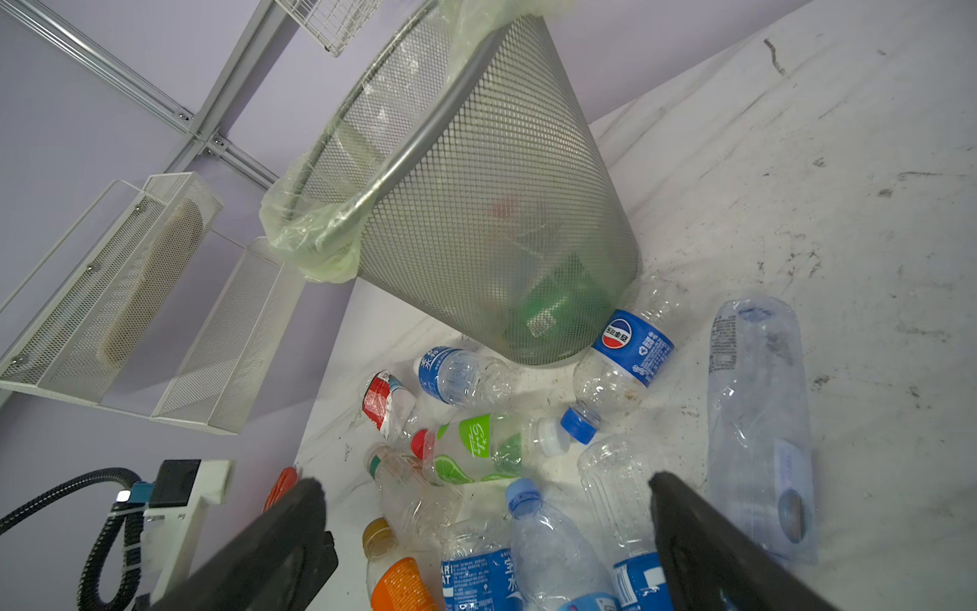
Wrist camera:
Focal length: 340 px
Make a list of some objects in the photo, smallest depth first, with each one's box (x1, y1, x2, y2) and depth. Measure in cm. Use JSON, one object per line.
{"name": "metal mesh trash bin", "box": [282, 2, 641, 365], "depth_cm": 22.0}
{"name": "clear plastic bottle", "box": [441, 516, 523, 611], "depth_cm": 28.8}
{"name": "clear plastic bottle", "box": [561, 276, 687, 445], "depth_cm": 29.5}
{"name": "clear plastic bottle", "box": [578, 435, 672, 611], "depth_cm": 30.2}
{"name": "green plastic bottle", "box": [503, 254, 614, 365], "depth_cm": 31.4}
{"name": "clear plastic bottle", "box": [412, 413, 572, 485], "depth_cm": 33.1}
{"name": "clear plastic bottle", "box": [362, 518, 438, 611], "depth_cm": 33.9}
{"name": "green label plastic bottle", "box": [425, 414, 514, 484], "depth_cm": 34.8}
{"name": "clear plastic bottle", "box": [365, 443, 462, 549], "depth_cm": 35.4}
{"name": "clear plastic bottle", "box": [415, 346, 514, 409], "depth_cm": 39.9}
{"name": "white metal wall shelf", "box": [0, 173, 304, 434], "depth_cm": 41.7}
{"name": "clear plastic bottle", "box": [361, 370, 435, 452], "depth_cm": 48.2}

